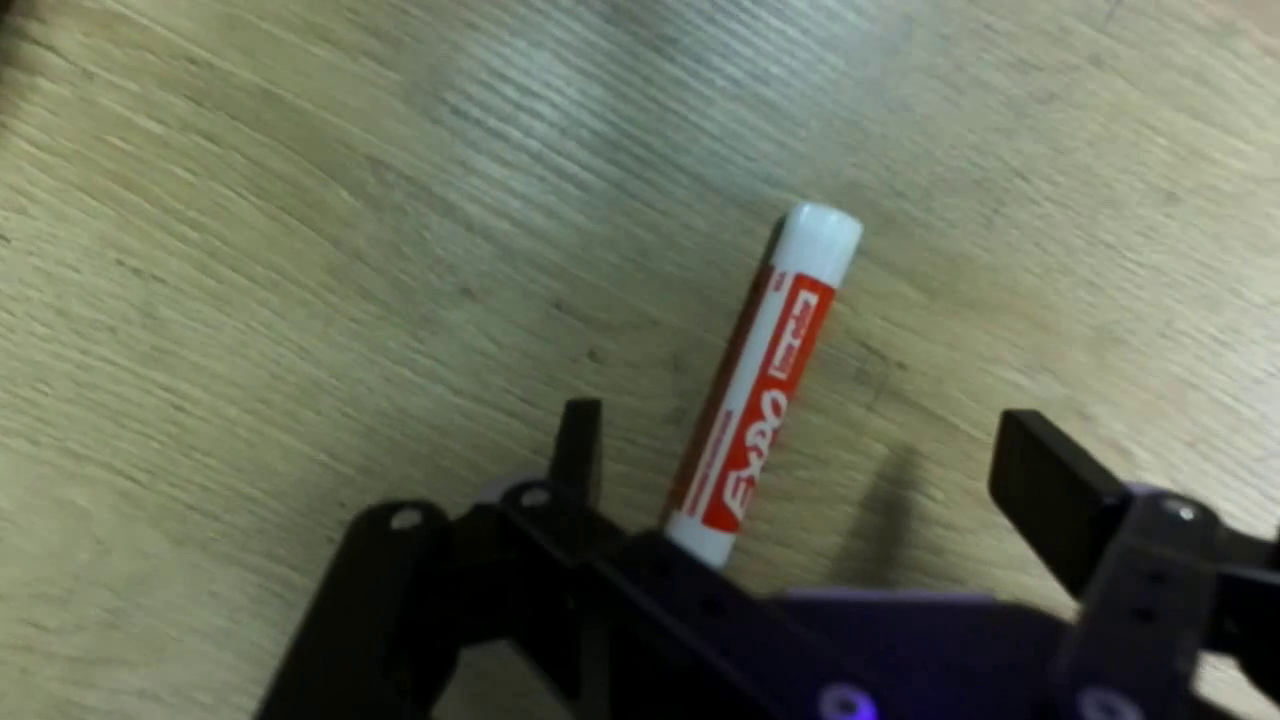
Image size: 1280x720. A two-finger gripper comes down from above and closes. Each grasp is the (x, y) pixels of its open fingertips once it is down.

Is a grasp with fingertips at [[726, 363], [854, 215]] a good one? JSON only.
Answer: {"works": false, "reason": "finger_hits_object"}

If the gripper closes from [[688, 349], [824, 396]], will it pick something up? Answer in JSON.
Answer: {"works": true}

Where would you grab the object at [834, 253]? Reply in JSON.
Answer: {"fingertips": [[681, 350], [825, 408]]}

